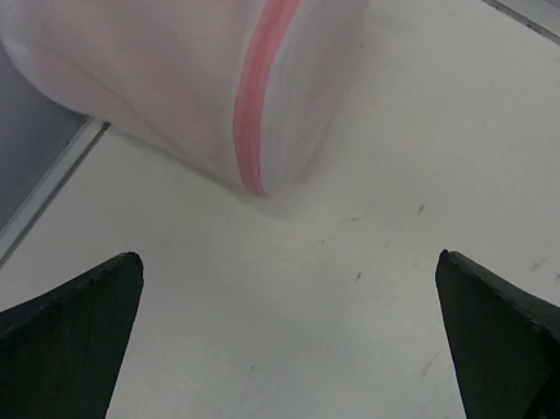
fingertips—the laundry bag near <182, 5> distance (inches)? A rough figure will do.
6
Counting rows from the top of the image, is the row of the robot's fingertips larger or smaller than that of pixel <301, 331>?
smaller
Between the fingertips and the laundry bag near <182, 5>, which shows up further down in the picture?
the fingertips
